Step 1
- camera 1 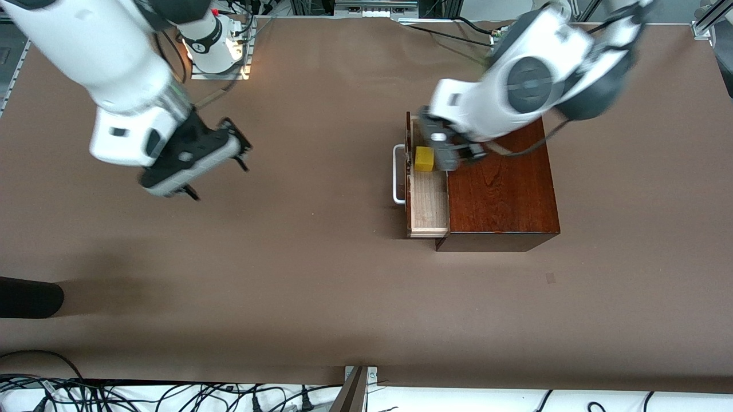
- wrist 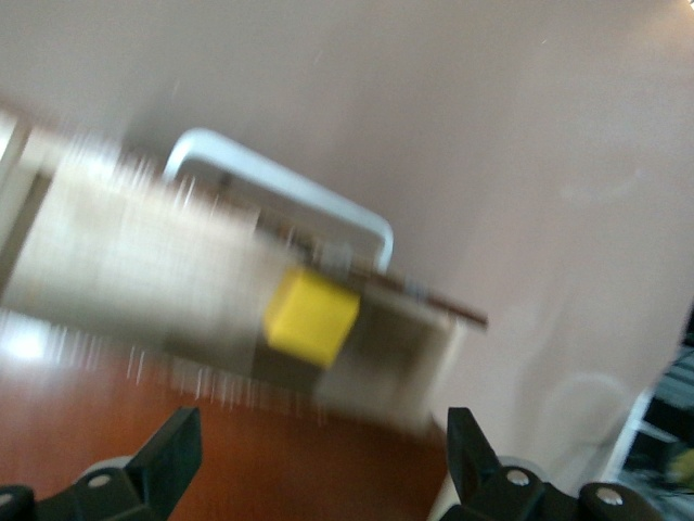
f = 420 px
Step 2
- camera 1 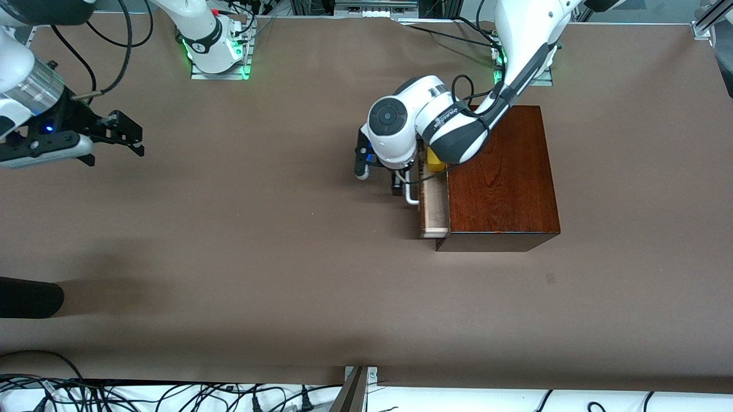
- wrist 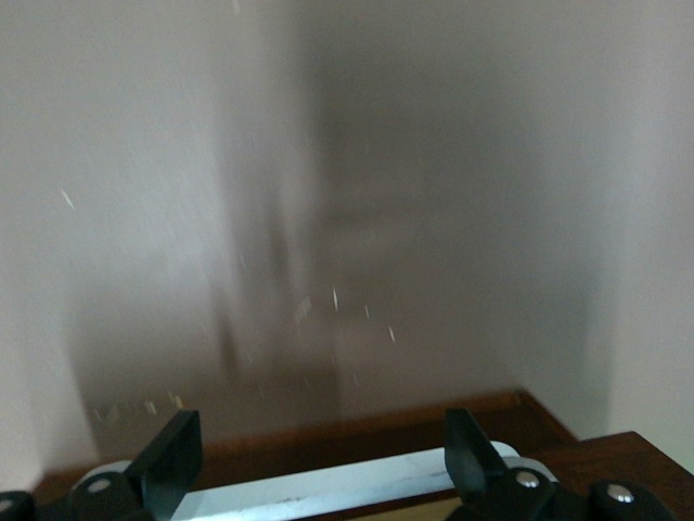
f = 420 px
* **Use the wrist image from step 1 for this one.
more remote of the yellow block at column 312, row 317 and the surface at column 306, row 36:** The surface at column 306, row 36.
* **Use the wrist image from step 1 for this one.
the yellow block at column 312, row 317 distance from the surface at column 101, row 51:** 309 millimetres.
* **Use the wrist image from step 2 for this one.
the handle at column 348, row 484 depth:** 170 millimetres.
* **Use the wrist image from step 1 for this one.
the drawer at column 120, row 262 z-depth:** 269 millimetres.
